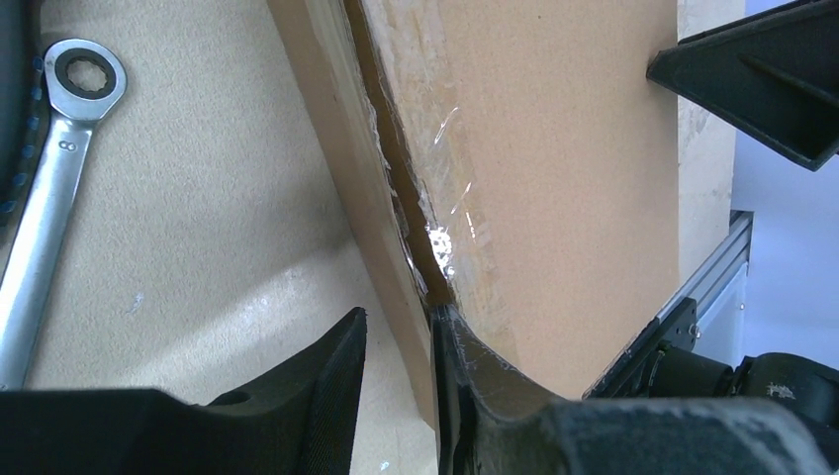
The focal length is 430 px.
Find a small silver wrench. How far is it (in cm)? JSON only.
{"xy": [82, 106], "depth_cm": 11.9}
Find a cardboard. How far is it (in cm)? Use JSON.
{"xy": [494, 119], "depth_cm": 14.4}
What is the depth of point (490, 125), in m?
0.14
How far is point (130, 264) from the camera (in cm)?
13.9
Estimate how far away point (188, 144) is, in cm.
14.3
